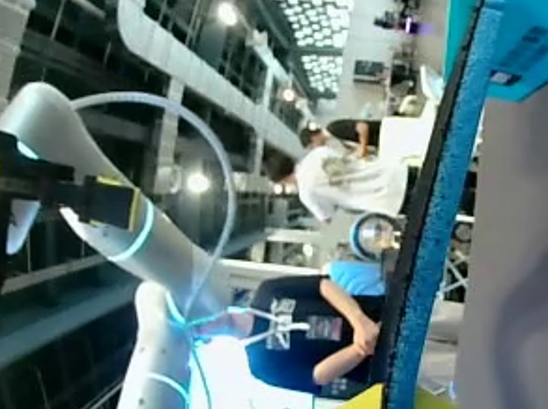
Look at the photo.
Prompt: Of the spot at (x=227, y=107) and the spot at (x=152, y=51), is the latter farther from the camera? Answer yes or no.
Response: no

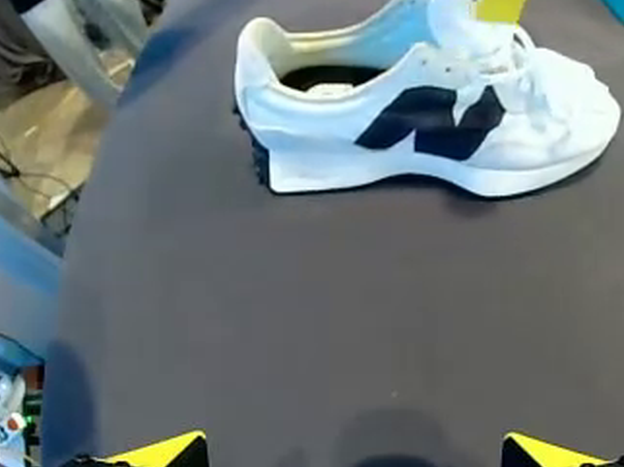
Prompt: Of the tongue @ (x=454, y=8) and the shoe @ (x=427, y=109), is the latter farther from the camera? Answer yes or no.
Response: yes

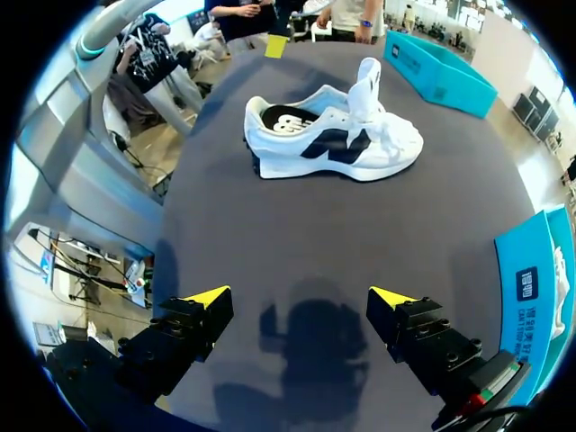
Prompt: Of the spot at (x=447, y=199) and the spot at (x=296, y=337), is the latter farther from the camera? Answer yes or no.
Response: no

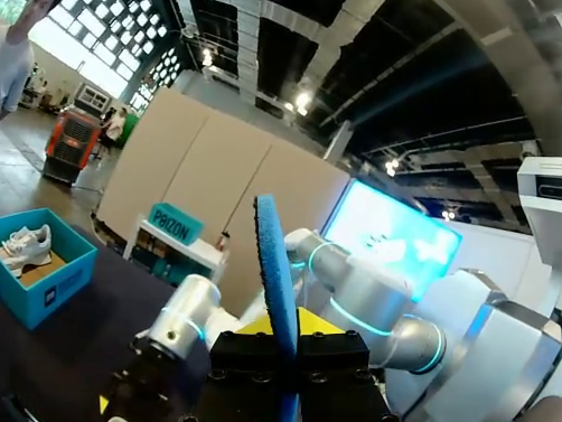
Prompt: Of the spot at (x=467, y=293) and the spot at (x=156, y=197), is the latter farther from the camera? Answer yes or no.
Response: yes

